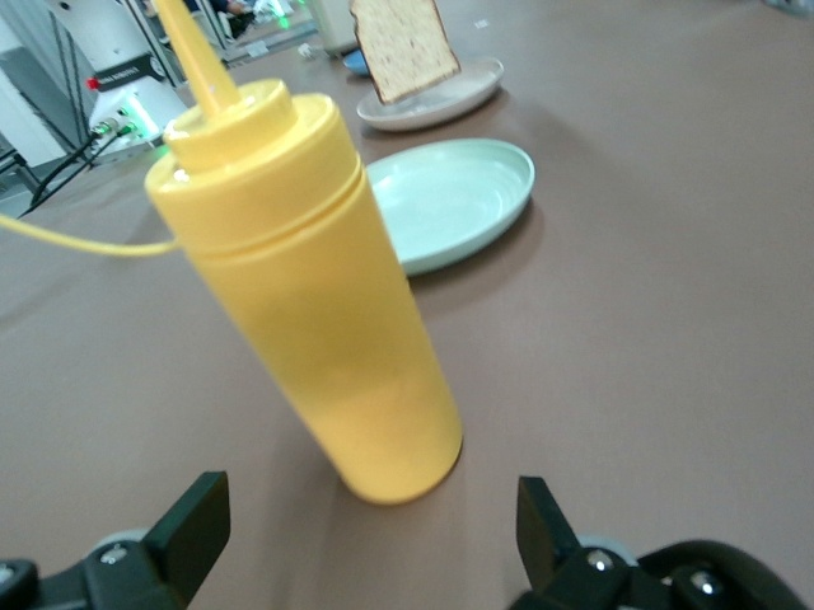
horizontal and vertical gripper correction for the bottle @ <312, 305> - left by 2 cm and up by 6 cm
